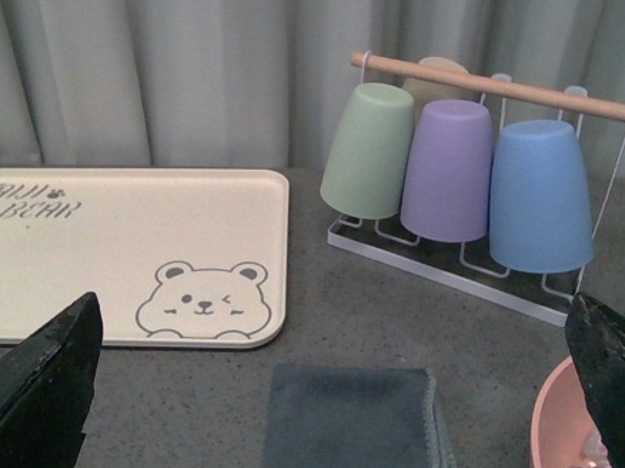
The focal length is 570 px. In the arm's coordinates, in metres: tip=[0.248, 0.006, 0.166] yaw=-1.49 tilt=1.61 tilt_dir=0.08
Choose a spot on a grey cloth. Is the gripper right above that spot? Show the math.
Grey cloth: pixel (357, 445)
Where the gripper would land: below the image
Error right in the image ~ 0.037 m
Error up in the image ~ 0.168 m
Image right, in the arm's axes = (cos(yaw), sin(yaw)) = (cos(-1.49), sin(-1.49)) = (0.081, -0.997)
Image up, in the arm's axes = (-sin(yaw), cos(yaw)) = (0.997, 0.081)
Move = error right * image right + error up * image up = 0.037 * (0.081, -0.997) + 0.168 * (0.997, 0.081) = (0.170, -0.023) m
Target = tip + move = (0.248, 0.006) + (0.170, -0.023) = (0.418, -0.017) m
Distance to move = sqrt(0.170**2 + (-0.023)**2) = 0.172 m
Lined up (within 0.02 m)? 0.172 >= 0.02, so no
